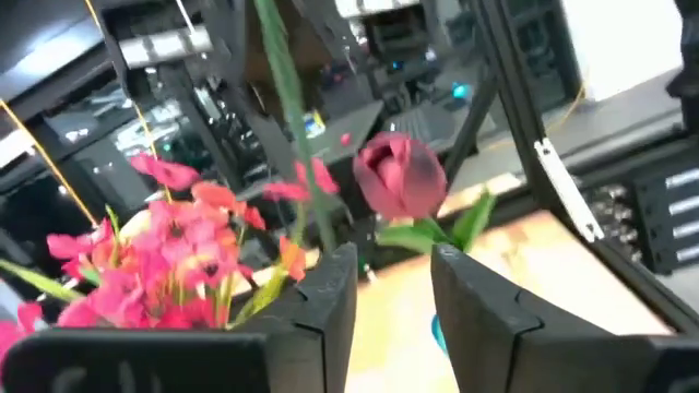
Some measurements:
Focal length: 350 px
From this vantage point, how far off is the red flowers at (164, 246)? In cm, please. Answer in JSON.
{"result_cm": 17}
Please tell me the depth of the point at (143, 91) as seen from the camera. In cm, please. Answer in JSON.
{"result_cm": 19}
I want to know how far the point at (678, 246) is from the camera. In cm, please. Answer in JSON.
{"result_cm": 54}
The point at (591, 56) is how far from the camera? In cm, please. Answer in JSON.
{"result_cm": 279}
